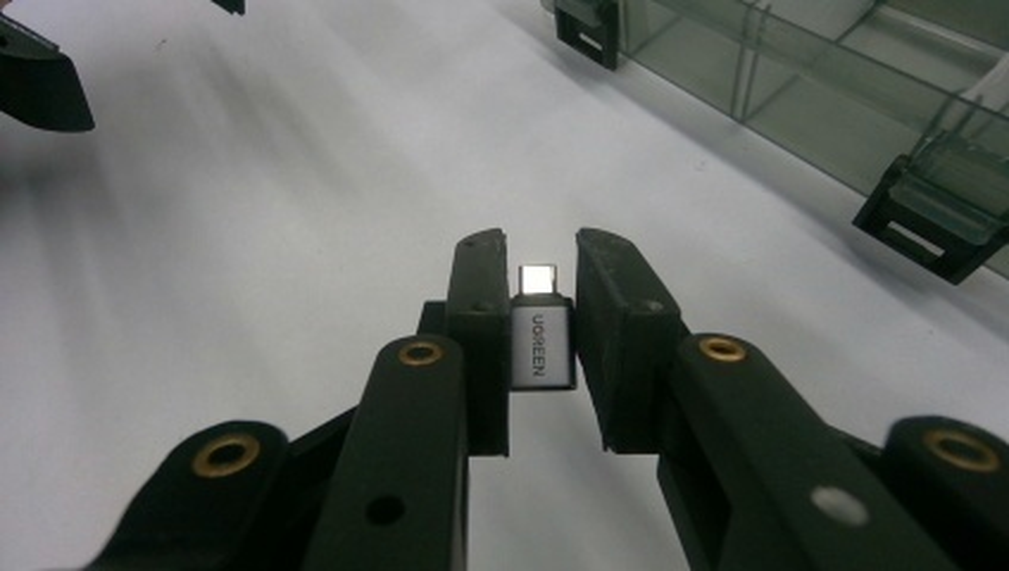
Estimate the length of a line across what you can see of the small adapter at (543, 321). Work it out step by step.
Real span ≈ 2.2 cm
Endpoints: (543, 267), (543, 388)
Span in the image = 388 − 267 = 121 px
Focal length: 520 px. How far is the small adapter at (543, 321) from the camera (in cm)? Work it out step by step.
Depth = focal length × real span / span in the image = 520 × 2.2 / 121 = 9.5 cm
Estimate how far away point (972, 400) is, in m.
0.113
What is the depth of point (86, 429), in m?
0.172
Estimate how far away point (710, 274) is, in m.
0.141
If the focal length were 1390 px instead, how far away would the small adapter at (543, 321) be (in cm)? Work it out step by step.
Depth = focal length × real span / span in the image = 1390 × 2.2 / 121 = 25.3 cm
